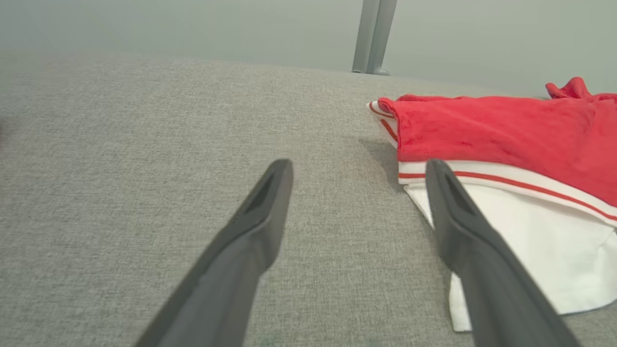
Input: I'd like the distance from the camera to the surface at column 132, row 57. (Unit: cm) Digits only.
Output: 37
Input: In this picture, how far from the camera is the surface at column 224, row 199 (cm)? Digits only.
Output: 22
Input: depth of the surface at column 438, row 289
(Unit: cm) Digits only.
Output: 18
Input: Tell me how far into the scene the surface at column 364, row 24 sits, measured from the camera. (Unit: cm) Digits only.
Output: 65
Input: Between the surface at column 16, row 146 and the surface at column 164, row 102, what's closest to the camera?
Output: surface at column 16, row 146
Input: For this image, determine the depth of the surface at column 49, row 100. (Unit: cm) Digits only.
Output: 29
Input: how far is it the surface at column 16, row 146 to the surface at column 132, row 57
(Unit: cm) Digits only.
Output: 17
